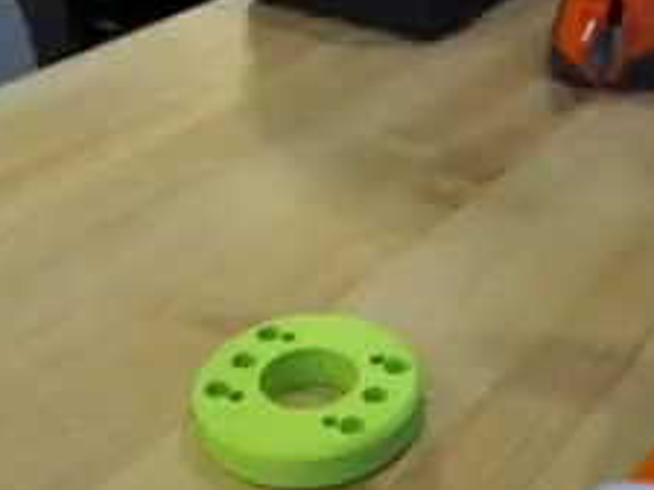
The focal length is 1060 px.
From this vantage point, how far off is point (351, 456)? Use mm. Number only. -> 391
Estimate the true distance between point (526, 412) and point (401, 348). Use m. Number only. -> 0.058
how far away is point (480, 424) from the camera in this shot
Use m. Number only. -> 0.422
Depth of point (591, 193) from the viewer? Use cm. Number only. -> 57.7
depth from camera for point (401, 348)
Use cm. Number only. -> 43.5
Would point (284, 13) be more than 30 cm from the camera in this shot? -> yes
